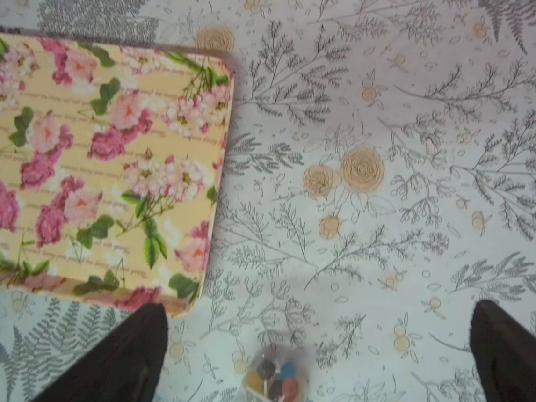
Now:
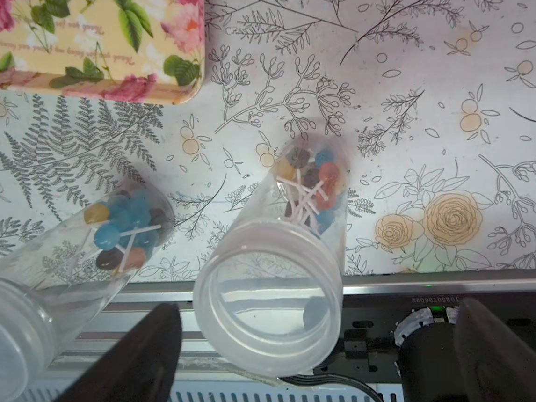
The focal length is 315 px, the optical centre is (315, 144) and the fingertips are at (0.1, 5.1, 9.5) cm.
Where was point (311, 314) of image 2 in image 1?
out of view
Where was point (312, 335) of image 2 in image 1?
out of view
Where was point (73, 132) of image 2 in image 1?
[77, 330]
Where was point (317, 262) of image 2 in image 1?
out of view
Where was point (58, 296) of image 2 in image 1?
out of view
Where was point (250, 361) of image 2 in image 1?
out of view
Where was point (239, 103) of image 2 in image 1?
[224, 315]
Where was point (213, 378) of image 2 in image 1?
out of view
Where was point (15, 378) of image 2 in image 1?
out of view
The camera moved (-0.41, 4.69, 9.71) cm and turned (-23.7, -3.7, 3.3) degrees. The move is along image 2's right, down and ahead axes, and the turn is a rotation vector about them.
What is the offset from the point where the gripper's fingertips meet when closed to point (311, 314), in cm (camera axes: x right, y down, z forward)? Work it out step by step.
Match in image 1: out of view, so can't triangulate
Depth by eye ≈ 12.4 cm
Right of the camera ≈ -0.2 cm
Down from the camera ≈ 6.3 cm
Offset = (right, down, depth) - fingertips = (-0.2, 6.3, 12.4) - (0.1, 5.1, 9.5) = (-0.3, 1.2, 2.9) cm
Between the fingers? no
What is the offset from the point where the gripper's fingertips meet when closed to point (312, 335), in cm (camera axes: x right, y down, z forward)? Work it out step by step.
Match in image 1: out of view, so can't triangulate
Depth by eye ≈ 12.5 cm
Right of the camera ≈ -0.1 cm
Down from the camera ≈ 7.1 cm
Offset = (right, down, depth) - fingertips = (-0.1, 7.1, 12.5) - (0.1, 5.1, 9.5) = (-0.2, 2.0, 3.0) cm
Between the fingers? no
